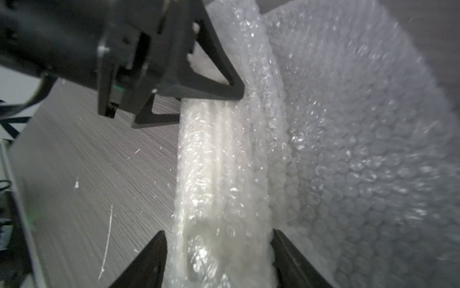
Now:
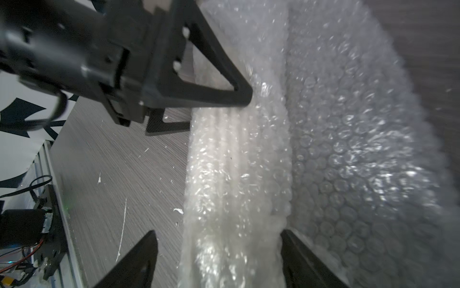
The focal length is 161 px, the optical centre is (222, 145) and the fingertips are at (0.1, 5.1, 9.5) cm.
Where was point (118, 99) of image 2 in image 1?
[127, 85]
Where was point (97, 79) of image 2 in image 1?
[114, 60]
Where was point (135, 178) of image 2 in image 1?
[123, 182]
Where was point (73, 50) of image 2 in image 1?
[73, 25]
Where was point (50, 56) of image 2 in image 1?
[40, 28]
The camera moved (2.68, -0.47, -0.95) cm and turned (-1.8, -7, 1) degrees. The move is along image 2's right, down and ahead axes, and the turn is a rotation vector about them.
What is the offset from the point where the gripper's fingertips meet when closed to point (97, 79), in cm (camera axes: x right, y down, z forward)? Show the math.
Same point in image 1: (114, 60)
Lens distortion: small
With the camera's turn undone = (114, 60) rotated by (1.8, 7, -1) degrees = (138, 61)
Disparity in x = 138 − 97 = 41 px
Pixels from centre = 138 − 222 = -84 px
Depth = (focal length × move right − pixels from centre × move ahead) ÷ disparity = (161 × 2.68 − (-84) × (-0.95)) ÷ 41 = (431.48 − 79.8) ÷ 41 = 351.68 ÷ 41 = 8.6 cm
Right of the camera ≈ -6.7 cm
Down from the camera ≈ -3.3 cm
From the fingertips = (right, down, depth) − fingertips = (-6.7, -3.3, 8.6) − (0.1, 5.1, 9.5) = (-6.8, -8.4, -0.9) cm
If I closed now, would that point be between the fingertips? no
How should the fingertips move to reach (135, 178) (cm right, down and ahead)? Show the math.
Same point in image 1: (123, 182)
Lens distortion: small
With the camera's turn undone = (123, 182) rotated by (1.8, 7, -1) degrees = (149, 176)
Disparity in x = 149 − 135 = 14 px
Pixels from centre = 149 − 222 = -73 px
Depth = (focal length × move right − pixels from centre × move ahead) ÷ disparity = (161 × 2.68 − (-73) × (-0.95)) ÷ 14 = (431.48 − 69.35) ÷ 14 = 362.13 ÷ 14 = 25.9 cm
Right of the camera ≈ -14.0 cm
Down from the camera ≈ 4.9 cm
From the fingertips = (right, down, depth) − fingertips = (-14.0, 4.9, 25.9) − (0.1, 5.1, 9.5) = (-14.1, -0.2, 16.4) cm
If I closed now, would that point be between the fingertips? no
